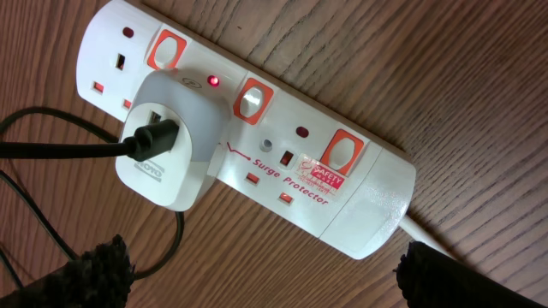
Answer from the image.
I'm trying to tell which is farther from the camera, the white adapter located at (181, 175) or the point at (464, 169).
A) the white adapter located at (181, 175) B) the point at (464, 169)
B) the point at (464, 169)
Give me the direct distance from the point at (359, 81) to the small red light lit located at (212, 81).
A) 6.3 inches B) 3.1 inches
B) 3.1 inches
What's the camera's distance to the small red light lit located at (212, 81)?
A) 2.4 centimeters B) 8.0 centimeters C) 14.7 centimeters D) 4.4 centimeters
C) 14.7 centimeters
